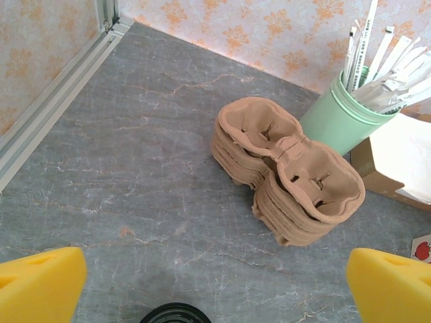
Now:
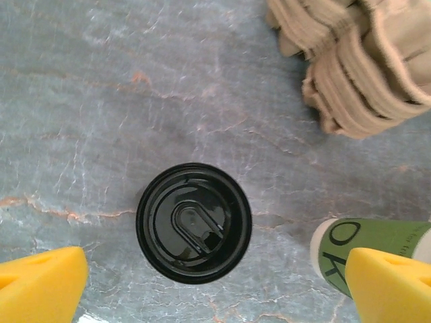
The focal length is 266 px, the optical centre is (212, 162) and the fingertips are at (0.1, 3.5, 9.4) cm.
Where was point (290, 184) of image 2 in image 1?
[262, 294]
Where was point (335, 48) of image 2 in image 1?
[264, 185]
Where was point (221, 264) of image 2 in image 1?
out of view
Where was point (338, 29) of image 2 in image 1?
[262, 172]
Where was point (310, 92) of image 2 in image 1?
[258, 215]
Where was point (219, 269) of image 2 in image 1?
out of view
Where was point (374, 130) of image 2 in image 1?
[312, 240]
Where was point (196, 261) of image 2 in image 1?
out of view
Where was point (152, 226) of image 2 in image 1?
out of view
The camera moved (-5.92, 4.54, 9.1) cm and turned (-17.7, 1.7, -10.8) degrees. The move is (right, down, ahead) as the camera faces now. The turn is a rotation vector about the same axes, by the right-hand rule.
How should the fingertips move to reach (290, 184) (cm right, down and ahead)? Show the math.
Same point in image 1: (262, 294)
Lens distortion: small
Without the rotation = (262, 294) rotated by (17.7, -1.7, 10.8) degrees = (234, 208)
Shift in x = 234 - 290 = -56 px
Pixels from centre = 234 - 212 = 22 px
Depth = (focal length * move right - pixels from centre * move ahead) / shift = (266 * (-5.92) - 22 * 9.1) / (-56) = (-1574.72 - 200.2) / (-56) = -1774.92 / (-56) = 31.7 cm
Right of the camera ≈ 9.4 cm
Down from the camera ≈ 2.7 cm
Offset = (right, down, depth) - fingertips = (9.4, 2.7, 31.7) - (0.1, 3.5, 9.4) = (9.3, -0.8, 22.3) cm
Between the fingers? no
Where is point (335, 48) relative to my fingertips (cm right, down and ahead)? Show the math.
Same point in image 1: (264, 185)
Lens distortion: small
Without the rotation = (264, 185) rotated by (17.7, -1.7, 10.8) degrees = (259, 111)
Shift in x = 259 - 335 = -76 px
Pixels from centre = 259 - 212 = 47 px
Depth = (focal length * move right - pixels from centre * move ahead) / shift = (266 * (-5.92) - 47 * 9.1) / (-76) = (-1574.72 - 427.7) / (-76) = -2002.42 / (-76) = 26.3 cm
Right of the camera ≈ 12.4 cm
Down from the camera ≈ -11.4 cm
Offset = (right, down, depth) - fingertips = (12.4, -11.4, 26.3) - (0.1, 3.5, 9.4) = (12.3, -14.9, 16.9) cm
Between the fingers? no
